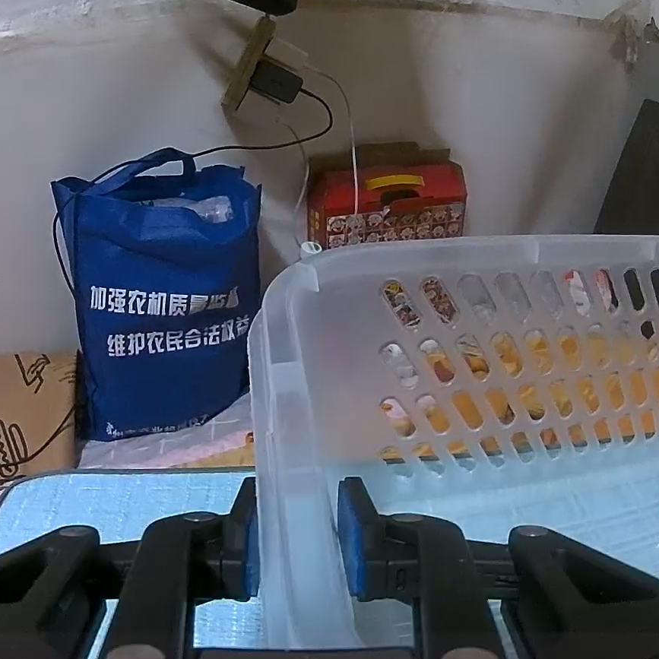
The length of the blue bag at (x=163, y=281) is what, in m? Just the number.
0.383
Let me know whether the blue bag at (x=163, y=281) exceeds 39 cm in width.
No.
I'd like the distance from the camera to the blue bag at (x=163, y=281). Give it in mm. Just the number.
679
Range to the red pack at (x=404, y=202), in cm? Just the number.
87.0
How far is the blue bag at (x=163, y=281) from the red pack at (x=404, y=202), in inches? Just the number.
16.3
